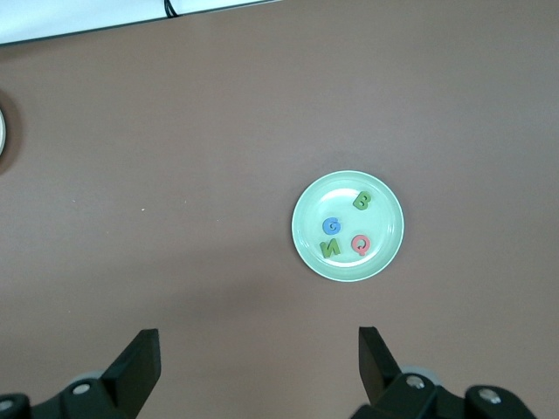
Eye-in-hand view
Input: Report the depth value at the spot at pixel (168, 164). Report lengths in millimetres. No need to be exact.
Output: Roughly 629 millimeters
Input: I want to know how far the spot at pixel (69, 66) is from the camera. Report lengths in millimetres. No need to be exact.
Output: Roughly 627 millimeters
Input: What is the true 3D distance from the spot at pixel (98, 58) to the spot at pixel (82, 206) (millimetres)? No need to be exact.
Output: Roughly 278 millimeters
